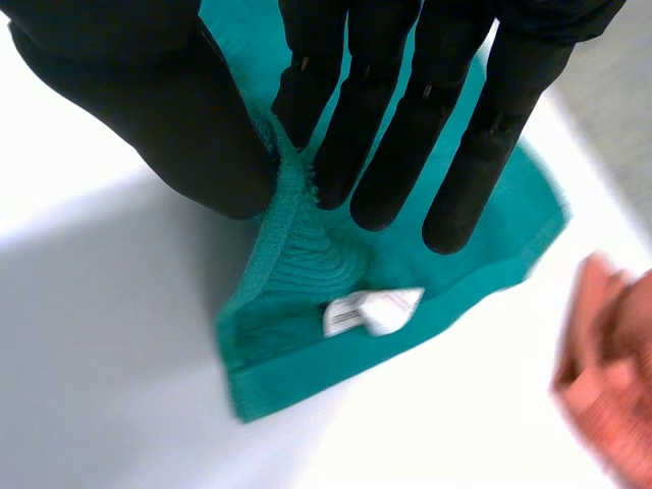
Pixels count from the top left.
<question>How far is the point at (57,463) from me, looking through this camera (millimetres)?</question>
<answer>I'd say 132 millimetres.</answer>
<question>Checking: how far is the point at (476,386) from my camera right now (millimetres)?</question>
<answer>I'd say 228 millimetres.</answer>
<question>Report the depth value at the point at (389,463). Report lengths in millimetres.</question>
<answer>About 181 millimetres from the camera.</answer>
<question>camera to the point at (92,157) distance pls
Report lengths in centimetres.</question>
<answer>Approximately 16.4 centimetres.</answer>
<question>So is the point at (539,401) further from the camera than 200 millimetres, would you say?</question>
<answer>Yes</answer>
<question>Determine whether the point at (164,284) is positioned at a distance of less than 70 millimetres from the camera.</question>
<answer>No</answer>
